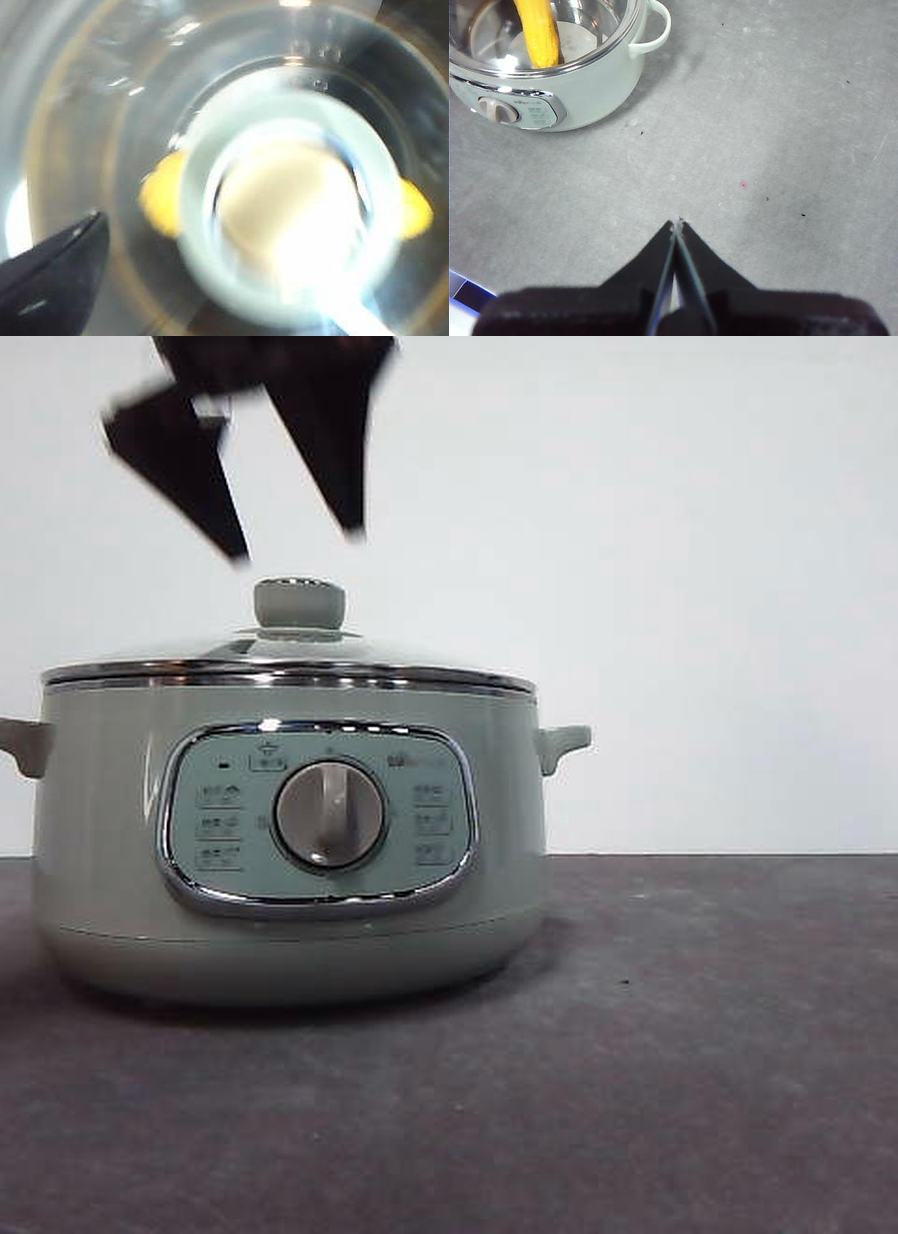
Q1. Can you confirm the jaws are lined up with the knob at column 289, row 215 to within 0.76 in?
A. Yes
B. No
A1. A

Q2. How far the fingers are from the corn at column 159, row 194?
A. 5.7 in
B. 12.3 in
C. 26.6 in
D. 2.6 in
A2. A

